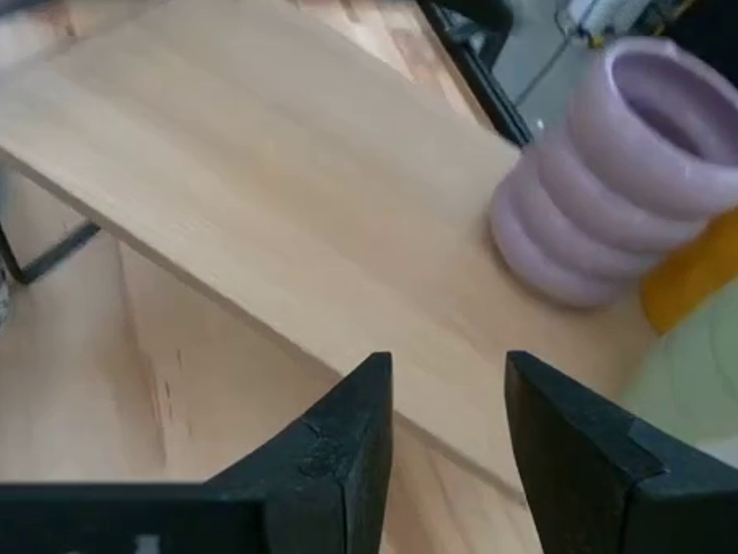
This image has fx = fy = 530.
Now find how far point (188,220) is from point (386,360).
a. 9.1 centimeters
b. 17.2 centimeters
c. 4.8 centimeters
b. 17.2 centimeters
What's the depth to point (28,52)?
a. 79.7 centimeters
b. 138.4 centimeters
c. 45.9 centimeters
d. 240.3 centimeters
c. 45.9 centimeters
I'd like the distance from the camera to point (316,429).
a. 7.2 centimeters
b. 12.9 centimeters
a. 7.2 centimeters
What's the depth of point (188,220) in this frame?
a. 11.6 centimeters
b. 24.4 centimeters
b. 24.4 centimeters
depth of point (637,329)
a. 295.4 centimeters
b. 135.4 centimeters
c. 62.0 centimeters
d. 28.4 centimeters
d. 28.4 centimeters
